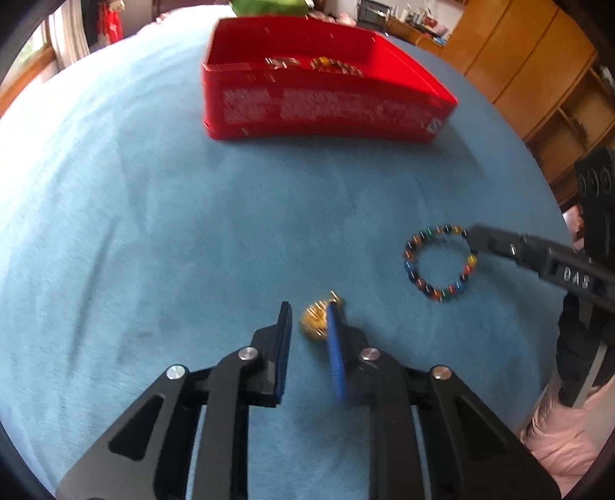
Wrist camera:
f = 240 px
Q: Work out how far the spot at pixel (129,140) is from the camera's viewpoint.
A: 15.3 cm.
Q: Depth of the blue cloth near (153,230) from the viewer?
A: 13.2 cm.
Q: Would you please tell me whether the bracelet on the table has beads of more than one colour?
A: Yes, it does.
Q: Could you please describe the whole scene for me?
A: A black two-fingered gripper reaches over a table covered with a blue cloth, with a small gold-coloured item at its fingertips. A beaded bracelet lies to the right, near another black gripper, and an open red container with some jewellery-like items inside stands at the back. Wooden cabinets and part of a room can be seen beyond the table.
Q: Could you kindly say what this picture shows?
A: It shows a robot gripper at a small gold-coloured object on a blue-covered table, with a beaded bracelet and an open red container nearby.
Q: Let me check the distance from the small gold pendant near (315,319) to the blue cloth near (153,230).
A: 11.9 cm.
